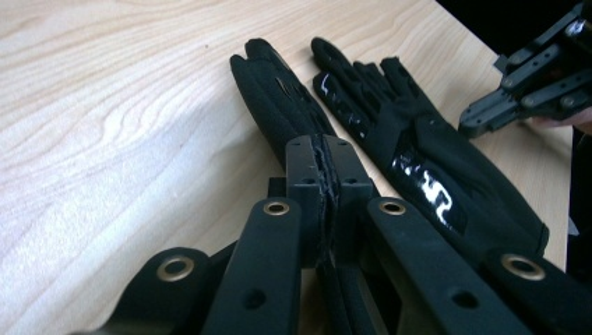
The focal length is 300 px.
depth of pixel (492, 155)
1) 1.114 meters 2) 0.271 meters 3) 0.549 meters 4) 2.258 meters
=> 2
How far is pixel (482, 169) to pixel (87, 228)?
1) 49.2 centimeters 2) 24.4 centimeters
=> 2
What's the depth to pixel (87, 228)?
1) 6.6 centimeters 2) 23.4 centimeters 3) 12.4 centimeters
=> 3
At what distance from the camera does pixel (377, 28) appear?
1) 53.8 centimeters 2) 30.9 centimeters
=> 2
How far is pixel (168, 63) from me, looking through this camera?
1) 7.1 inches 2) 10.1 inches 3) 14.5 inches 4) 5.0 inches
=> 1
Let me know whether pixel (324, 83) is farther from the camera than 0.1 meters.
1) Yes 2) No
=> 1
